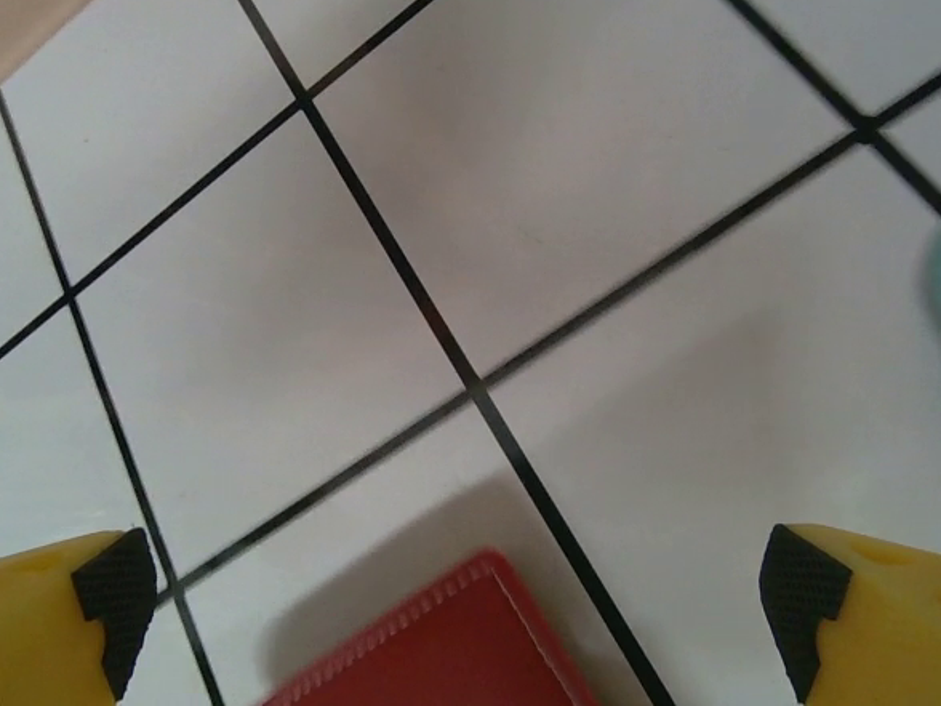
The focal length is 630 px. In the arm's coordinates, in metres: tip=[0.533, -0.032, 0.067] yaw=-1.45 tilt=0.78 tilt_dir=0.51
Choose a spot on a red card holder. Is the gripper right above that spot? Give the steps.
Red card holder: at (468, 642)
Where the gripper would land: (536, 534)
Offset right in the image ≈ -0.017 m
Offset up in the image ≈ -0.023 m
Image right, in the arm's axes = (cos(yaw), sin(yaw)) = (cos(-1.45), sin(-1.45)) = (0.121, -0.993)
Image up, in the arm's axes = (-sin(yaw), cos(yaw)) = (0.993, 0.121)
Move = offset right × image right + offset up × image up = -0.017 × (0.121, -0.993) + (-0.023) × (0.993, 0.121) = (-0.025, 0.014) m
Target = tip + move = (0.533, -0.032) + (-0.025, 0.014) = (0.508, -0.018) m
Distance to move = √((-0.025)² + 0.014²) = 0.029 m
Lined up (within 0.02 m)? 0.029 ≥ 0.02, so no
